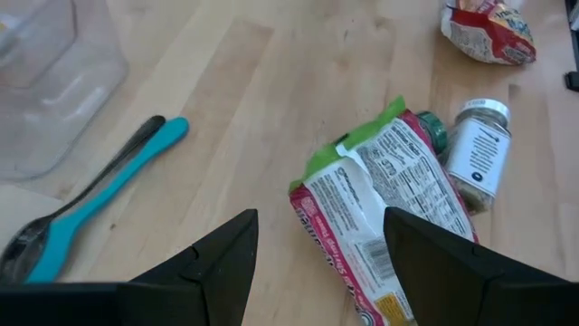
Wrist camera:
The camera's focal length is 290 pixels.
> How deep is the small round jar at column 479, row 145 relative to the fingertips, in the gripper's pointing direction in cm? No need to be exact. Digits only.
14
> State the lateral offset of the blue spoon at column 65, row 226 with respect to the gripper tips. Answer in cm. No need to be exact.
left: 18
> How far is the small round jar at column 479, row 145 laterally from where the fingertips are in cm? No need to be exact.
right: 15
> in gripper frame, up/down to the blue spoon at column 65, row 226 in cm? No need to be exact.
down: 6
